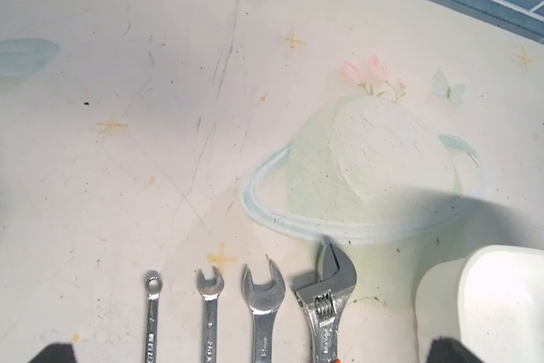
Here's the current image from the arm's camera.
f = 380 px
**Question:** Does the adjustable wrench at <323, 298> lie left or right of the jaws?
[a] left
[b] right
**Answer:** [b]

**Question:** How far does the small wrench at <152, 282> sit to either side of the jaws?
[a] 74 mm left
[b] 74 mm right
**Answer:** [a]

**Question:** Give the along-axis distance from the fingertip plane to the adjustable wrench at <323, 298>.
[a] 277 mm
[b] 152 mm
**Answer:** [b]

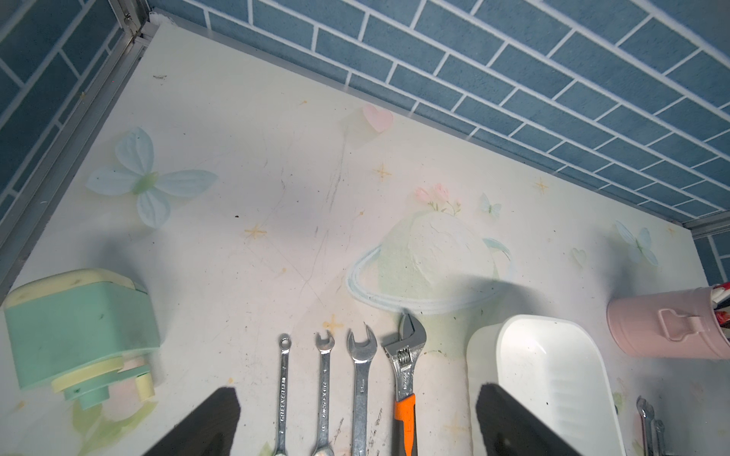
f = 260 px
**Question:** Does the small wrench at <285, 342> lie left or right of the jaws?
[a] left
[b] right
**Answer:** [a]

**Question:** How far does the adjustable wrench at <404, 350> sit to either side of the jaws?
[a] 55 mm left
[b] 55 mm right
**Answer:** [b]

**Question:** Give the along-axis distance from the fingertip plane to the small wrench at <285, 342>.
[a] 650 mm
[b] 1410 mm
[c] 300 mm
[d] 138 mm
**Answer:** [d]

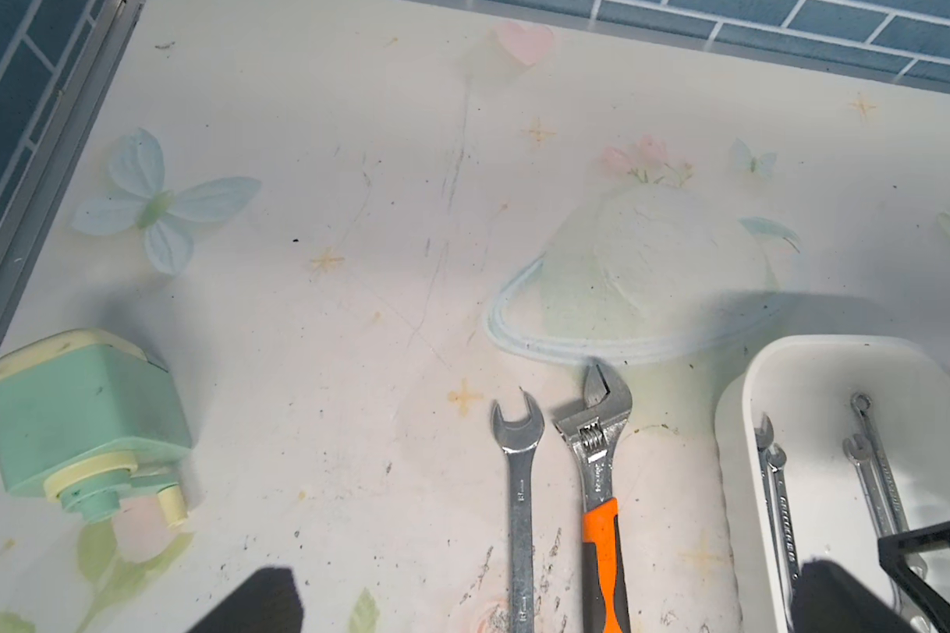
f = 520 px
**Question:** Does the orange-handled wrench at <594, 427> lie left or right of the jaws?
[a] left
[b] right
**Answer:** [b]

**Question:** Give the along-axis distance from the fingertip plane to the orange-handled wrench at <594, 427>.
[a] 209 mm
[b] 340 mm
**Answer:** [a]

